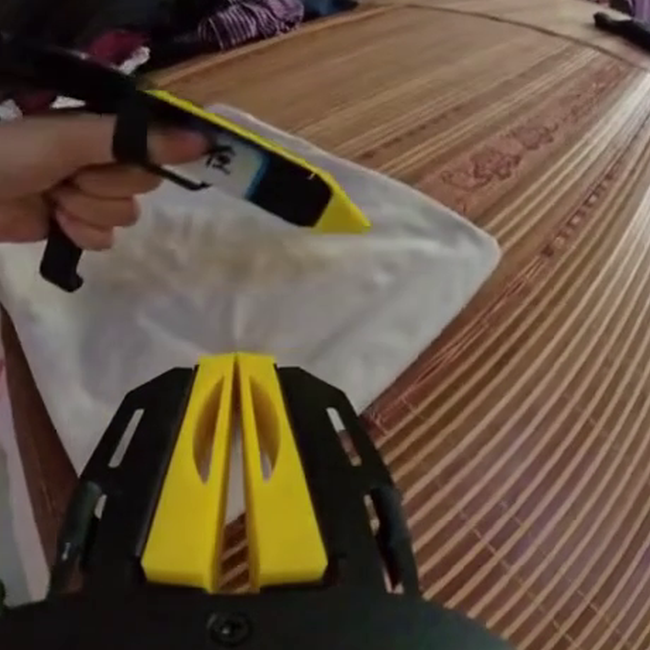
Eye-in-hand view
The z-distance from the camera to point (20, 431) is 227 millimeters.
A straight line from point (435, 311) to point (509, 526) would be 123 millimeters long.
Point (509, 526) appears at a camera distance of 184 millimeters.
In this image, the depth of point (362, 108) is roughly 482 millimeters.
